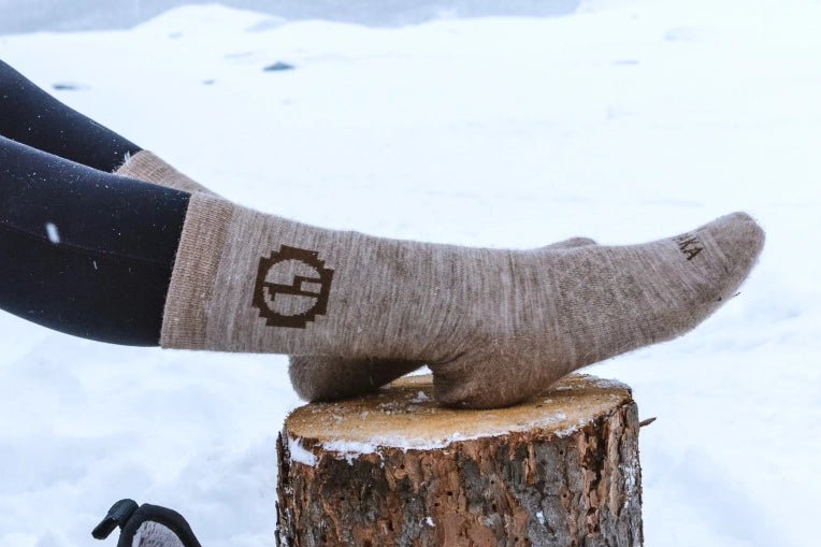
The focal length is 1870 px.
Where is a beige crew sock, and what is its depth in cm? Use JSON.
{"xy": [442, 296], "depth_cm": 114.4}
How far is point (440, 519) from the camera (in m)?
1.164
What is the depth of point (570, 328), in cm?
118.1
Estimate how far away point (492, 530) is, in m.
1.165
